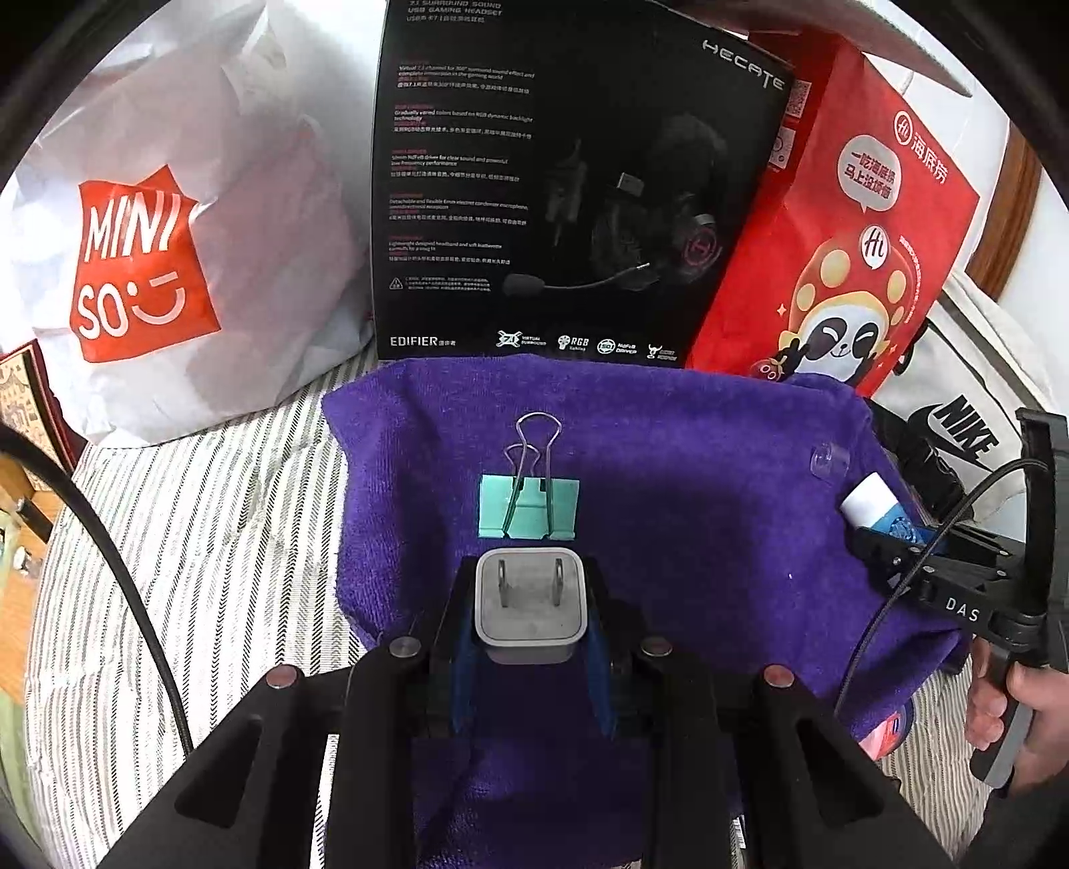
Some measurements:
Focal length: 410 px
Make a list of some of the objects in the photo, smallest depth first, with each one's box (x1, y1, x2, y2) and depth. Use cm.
1. teal binder clip: [478, 411, 579, 540], 16.7 cm
2. purple towel: [323, 356, 957, 869], 20.0 cm

